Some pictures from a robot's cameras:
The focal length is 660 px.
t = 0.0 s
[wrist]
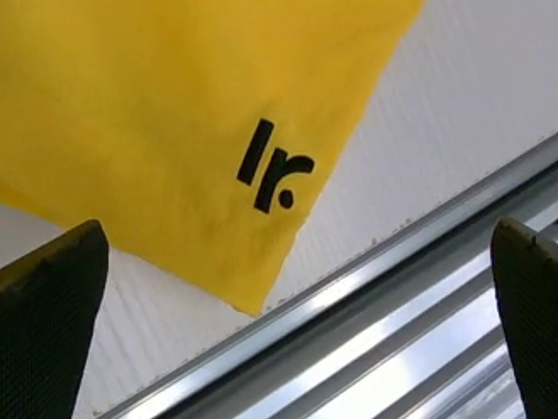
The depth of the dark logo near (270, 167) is 9.5 inches.
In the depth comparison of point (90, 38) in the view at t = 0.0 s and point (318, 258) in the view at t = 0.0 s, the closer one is point (90, 38) in the view at t = 0.0 s.
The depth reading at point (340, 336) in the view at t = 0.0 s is 10.8 inches.
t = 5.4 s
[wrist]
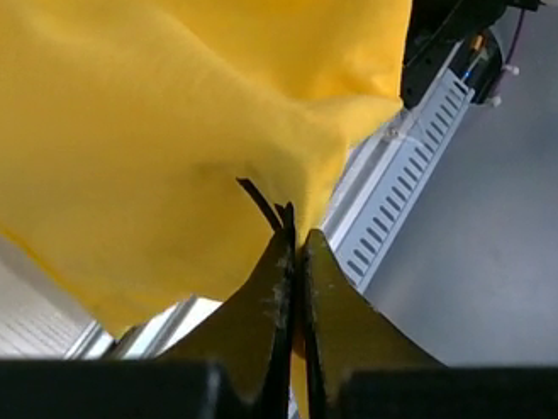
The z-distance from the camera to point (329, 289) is 4.0 inches.
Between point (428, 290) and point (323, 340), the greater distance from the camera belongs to point (428, 290).
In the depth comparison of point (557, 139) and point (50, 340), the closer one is point (50, 340).
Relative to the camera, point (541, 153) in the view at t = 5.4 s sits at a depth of 25.9 inches.
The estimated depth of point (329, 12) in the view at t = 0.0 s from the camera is 9.4 inches.
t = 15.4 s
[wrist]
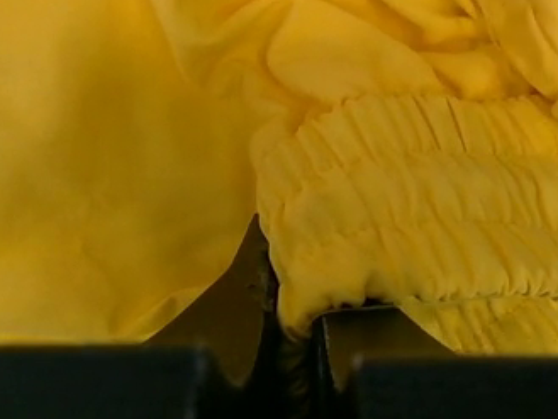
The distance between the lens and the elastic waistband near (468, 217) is 4.3 inches.
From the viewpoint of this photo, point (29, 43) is 6.5 inches away.
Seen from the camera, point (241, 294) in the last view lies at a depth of 4.0 inches.
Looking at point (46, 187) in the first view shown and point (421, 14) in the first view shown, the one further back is point (421, 14) in the first view shown.
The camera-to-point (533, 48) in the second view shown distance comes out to 26.4 inches.
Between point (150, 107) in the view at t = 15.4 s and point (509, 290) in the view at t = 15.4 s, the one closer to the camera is point (509, 290) in the view at t = 15.4 s.
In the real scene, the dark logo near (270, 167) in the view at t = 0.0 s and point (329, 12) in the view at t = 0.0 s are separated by 2.4 inches, point to point.
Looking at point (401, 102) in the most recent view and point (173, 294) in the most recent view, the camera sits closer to point (401, 102) in the most recent view.
